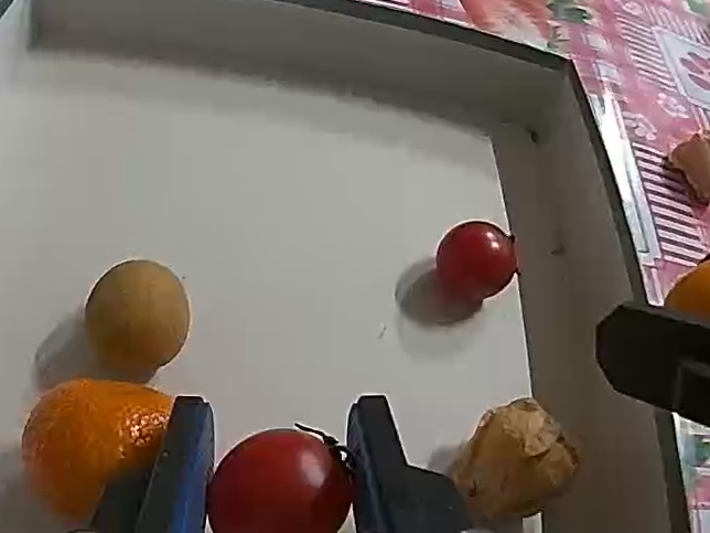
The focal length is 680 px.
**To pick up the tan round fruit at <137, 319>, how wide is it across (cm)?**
2.6

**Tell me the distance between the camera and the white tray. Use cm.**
23.1

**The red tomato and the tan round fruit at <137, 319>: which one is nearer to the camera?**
red tomato

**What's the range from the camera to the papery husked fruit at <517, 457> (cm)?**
14.4

